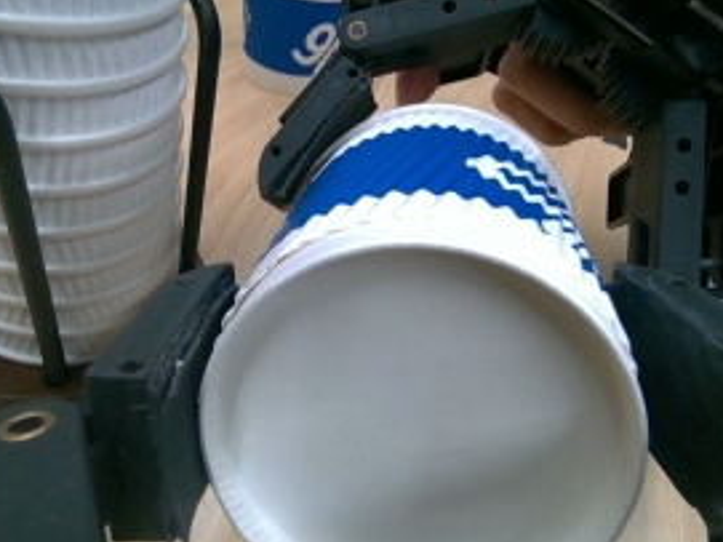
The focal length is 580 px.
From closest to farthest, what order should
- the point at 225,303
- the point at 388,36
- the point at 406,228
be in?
1. the point at 406,228
2. the point at 225,303
3. the point at 388,36

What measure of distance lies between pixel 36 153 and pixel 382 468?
4.69 inches

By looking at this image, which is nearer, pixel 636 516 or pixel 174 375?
pixel 174 375

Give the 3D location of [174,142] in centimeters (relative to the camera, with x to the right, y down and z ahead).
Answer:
(-5.7, -3.9, 17.8)

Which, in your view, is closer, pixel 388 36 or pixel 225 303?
pixel 225 303

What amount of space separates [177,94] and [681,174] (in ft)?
0.45

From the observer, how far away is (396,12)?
13.9 cm

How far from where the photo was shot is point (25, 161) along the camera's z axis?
0.14m

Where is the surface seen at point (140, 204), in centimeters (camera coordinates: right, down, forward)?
(-6.6, -2.0, 17.3)

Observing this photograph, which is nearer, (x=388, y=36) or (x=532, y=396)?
(x=532, y=396)

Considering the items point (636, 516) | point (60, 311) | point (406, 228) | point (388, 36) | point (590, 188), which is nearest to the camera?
point (406, 228)

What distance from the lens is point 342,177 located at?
8.8cm

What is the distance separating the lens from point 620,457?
0.07 m

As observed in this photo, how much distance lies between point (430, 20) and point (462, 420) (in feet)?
0.33

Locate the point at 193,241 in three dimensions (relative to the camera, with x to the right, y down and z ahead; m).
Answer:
(-0.065, -0.011, 0.225)

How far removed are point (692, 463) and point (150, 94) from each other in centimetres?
14.5

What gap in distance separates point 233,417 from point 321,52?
1.128 ft

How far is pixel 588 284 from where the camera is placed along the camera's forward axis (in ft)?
0.24

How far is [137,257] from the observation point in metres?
0.19

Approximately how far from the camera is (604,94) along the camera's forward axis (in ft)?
0.48

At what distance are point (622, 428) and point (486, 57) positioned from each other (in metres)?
0.12

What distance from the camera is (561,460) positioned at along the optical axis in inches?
2.94

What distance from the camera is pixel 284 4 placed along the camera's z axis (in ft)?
1.15
